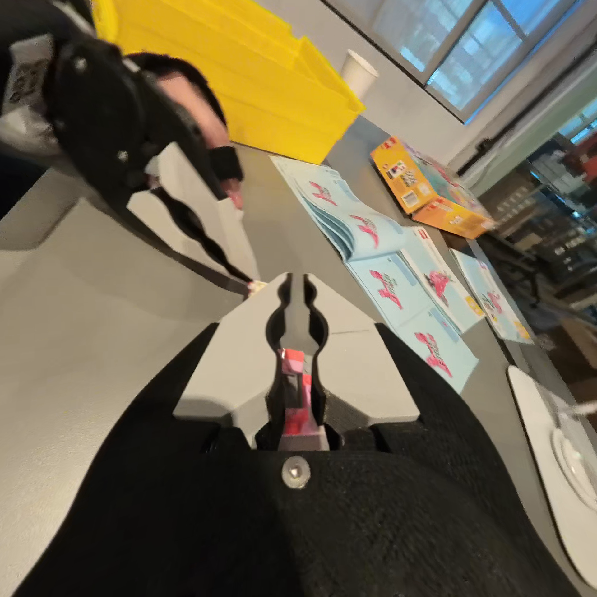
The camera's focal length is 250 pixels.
I want to know how far point [208, 301] is from point [496, 354]. Use millimeters. Write numbers in words.
Answer:
four hundred twenty-two millimetres
Which is the closer of the two, point [208, 301] or point [106, 300]?
Answer:
point [106, 300]
From the camera's point of view, which is nearer: point [345, 21] or point [38, 34]?
Answer:
point [38, 34]
I'd like to know which is nearer the camera: point [255, 457] or point [313, 191].
Answer:
point [255, 457]
How far away from the viewer does point [496, 354] sit, in millimeters? Write numbers in words.
Answer:
three hundred eighty millimetres
